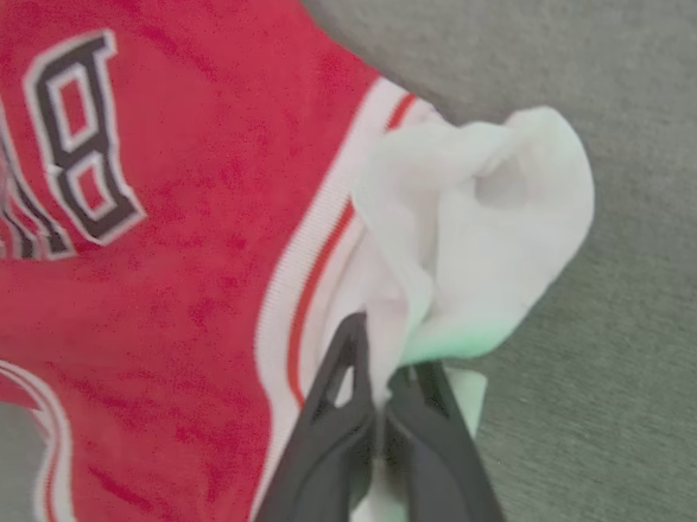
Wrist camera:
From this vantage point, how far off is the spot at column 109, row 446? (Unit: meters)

~0.186 meters

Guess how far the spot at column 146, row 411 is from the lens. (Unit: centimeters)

~18.2 centimeters

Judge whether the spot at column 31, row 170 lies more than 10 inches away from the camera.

no

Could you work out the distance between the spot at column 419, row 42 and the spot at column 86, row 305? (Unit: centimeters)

~12.7 centimeters

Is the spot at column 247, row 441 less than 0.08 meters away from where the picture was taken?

no

